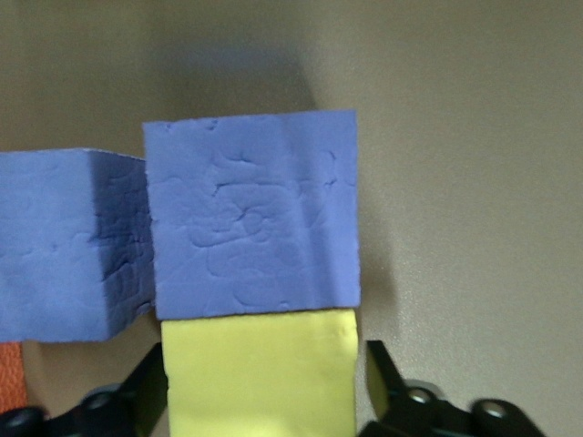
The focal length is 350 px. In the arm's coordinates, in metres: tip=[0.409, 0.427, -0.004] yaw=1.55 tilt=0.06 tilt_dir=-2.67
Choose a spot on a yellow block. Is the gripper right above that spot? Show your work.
Yellow block: pixel (257, 373)
Going straight down, the gripper lands at: (270, 348)
Gap right in the image ≈ 0.001 m
Gap up in the image ≈ 0.017 m (as if seen from straight overhead; perspective puts the point's pixel below the landing spot)
Image right, in the arm's axes = (cos(yaw), sin(yaw)) = (cos(1.55), sin(1.55)) = (0.021, 1.000)
Image up, in the arm's axes = (-sin(yaw), cos(yaw)) = (-1.000, 0.021)
Move = gap right · image right + gap up · image up = 0.001 · (0.021, 1.000) + 0.017 · (-1.000, 0.021) = (-0.017, 0.001) m
Goal = tip + move = (0.409, 0.427) + (-0.017, 0.001) = (0.392, 0.428) m
Length of the move = √((-0.017)² + 0.001²) = 0.017 m
Lined up (within 0.02 m)? 0.017 < 0.02, so yes
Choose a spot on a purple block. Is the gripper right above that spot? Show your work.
Purple block: pixel (251, 214)
Going straight down, the gripper lands at: (270, 348)
Gap right in the image ≈ 0.000 m
Gap up in the image ≈ 0.065 m
Image right, in the arm's axes = (cos(yaw), sin(yaw)) = (cos(1.55), sin(1.55)) = (0.021, 1.000)
Image up, in the arm's axes = (-sin(yaw), cos(yaw)) = (-1.000, 0.021)
Move = gap right · image right + gap up · image up = 0.000 · (0.021, 1.000) + 0.065 · (-1.000, 0.021) = (-0.065, 0.001) m
Goal = tip + move = (0.409, 0.427) + (-0.065, 0.001) = (0.344, 0.428) m
Length of the move = √((-0.065)² + 0.001²) = 0.065 m
Lined up (within 0.02 m)? 0.065 ≥ 0.02, so no
